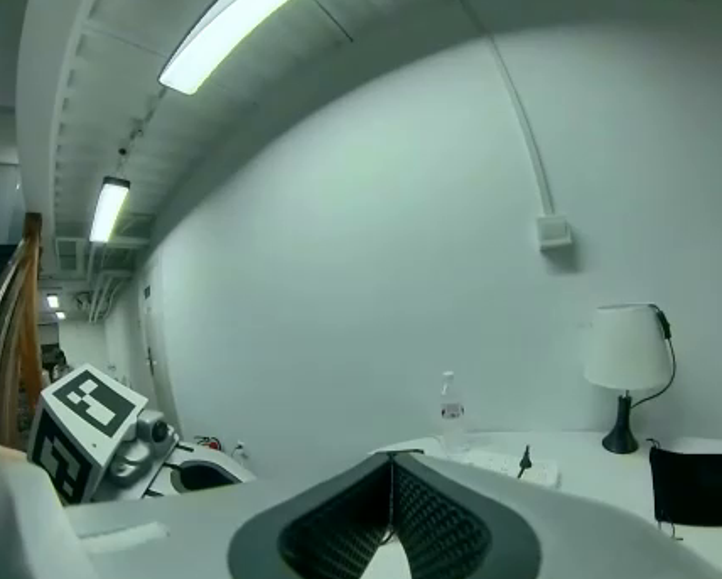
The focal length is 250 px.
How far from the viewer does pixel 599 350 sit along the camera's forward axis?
0.409 metres

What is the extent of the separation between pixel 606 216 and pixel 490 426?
2.333 ft

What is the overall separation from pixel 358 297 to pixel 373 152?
555 millimetres

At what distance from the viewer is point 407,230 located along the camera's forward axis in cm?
84.8

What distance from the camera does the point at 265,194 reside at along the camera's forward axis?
1.294 m

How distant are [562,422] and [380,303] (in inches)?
27.68

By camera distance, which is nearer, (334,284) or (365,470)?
(365,470)

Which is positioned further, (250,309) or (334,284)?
(250,309)

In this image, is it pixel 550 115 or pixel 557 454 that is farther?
pixel 550 115

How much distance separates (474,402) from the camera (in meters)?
0.685

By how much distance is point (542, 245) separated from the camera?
58.3 cm

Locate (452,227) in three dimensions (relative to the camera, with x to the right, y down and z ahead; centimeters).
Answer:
(28.1, -20.1, 76.2)

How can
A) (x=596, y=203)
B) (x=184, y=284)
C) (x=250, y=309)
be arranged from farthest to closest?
1. (x=184, y=284)
2. (x=250, y=309)
3. (x=596, y=203)

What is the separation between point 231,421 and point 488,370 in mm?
1602

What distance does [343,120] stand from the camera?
40.90 inches

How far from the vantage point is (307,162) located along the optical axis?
3.727 feet

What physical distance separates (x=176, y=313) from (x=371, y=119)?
209.1 cm

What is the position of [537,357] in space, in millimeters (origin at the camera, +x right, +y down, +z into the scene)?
(495, 179, 597)

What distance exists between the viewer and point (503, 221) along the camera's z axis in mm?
677

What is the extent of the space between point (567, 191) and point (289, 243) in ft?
3.529

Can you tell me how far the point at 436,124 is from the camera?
0.808 m

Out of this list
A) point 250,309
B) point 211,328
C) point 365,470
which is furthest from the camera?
point 211,328

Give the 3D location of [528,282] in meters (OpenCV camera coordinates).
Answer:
(0.467, -0.032, 0.628)
